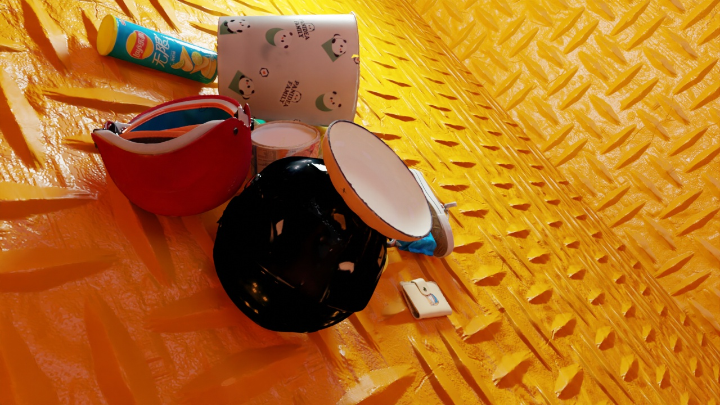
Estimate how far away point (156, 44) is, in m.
0.929
